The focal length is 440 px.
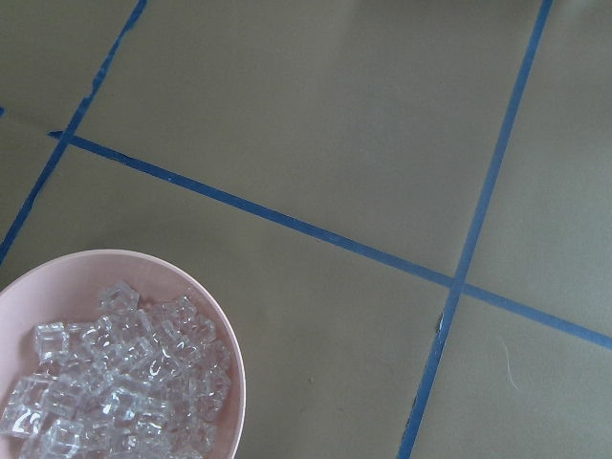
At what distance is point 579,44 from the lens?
0.463 m

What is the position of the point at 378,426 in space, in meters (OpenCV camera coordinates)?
(0.060, 0.170, 0.377)

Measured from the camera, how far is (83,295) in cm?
35.3

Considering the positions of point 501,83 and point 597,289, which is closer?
point 597,289

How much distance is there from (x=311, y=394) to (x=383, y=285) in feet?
0.378

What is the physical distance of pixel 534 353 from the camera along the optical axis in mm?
391

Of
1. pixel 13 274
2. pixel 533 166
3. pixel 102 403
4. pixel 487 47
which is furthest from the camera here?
pixel 487 47

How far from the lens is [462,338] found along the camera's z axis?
0.394 m

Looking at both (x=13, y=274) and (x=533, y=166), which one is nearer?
(x=13, y=274)

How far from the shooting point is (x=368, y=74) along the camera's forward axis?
45.3 cm

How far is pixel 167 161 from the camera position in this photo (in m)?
0.430

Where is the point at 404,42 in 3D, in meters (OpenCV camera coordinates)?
(0.101, -0.194, 0.462)

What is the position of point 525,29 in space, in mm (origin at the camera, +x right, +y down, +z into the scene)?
(231, -211, 467)

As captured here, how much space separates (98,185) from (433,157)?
0.325 meters

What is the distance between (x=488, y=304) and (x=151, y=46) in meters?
0.420

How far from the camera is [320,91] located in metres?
0.448

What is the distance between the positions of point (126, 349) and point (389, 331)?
22.0 cm

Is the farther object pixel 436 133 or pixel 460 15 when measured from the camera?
pixel 460 15

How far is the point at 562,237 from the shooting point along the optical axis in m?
0.415

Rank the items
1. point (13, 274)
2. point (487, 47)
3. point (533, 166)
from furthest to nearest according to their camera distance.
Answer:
point (487, 47)
point (533, 166)
point (13, 274)

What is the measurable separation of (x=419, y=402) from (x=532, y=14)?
0.415m

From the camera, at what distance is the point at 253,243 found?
16.24 inches

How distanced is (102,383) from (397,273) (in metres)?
0.261
